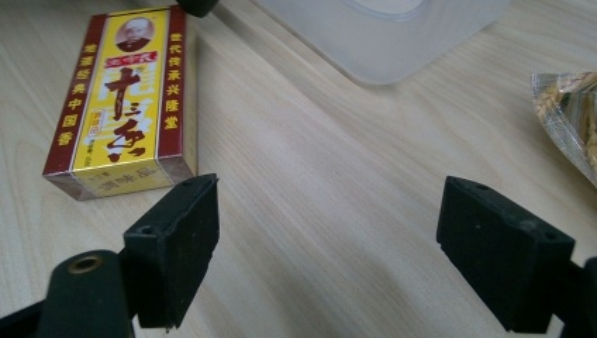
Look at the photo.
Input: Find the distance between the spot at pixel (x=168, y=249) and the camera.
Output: 2.5 in.
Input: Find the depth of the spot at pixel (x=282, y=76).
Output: 7.5 in.
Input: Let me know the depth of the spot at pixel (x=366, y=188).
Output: 5.8 in.
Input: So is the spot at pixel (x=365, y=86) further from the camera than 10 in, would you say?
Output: No.
